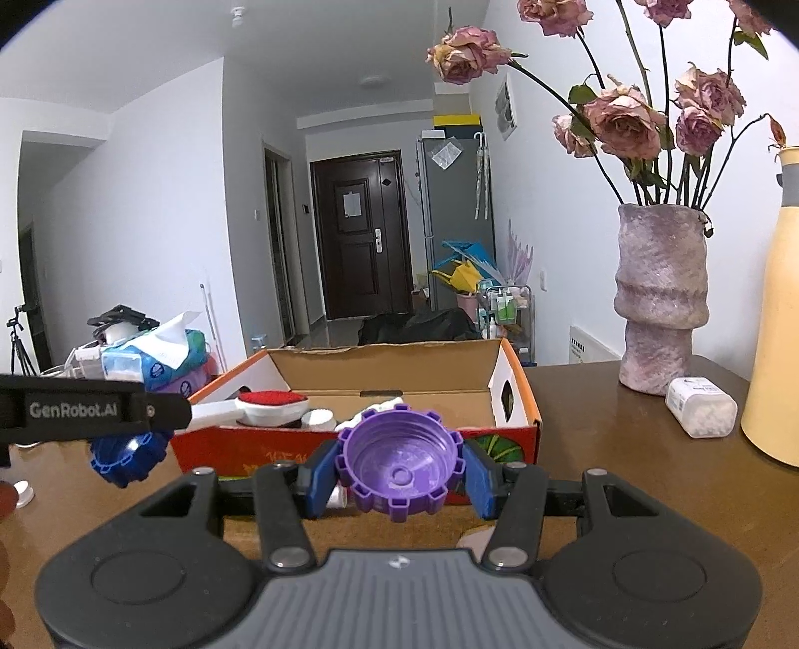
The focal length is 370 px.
[request] In this image, is the purple toothed cap located at (x=400, y=462) narrower than 0.09 meters?
[reply] yep
[request] How far back from the lens is the white pill bottle located at (x=699, y=407)?
[reply] It's roughly 0.292 meters from the lens.
[request] closer one? the blue cap located at (x=128, y=457) / the box located at (x=520, y=385)
[reply] The blue cap is the nearer one.
[request] How far is the purple toothed cap located at (x=400, y=462) from me, looking through this camera?
[reply] The camera is 0.144 meters from the purple toothed cap located at (x=400, y=462).
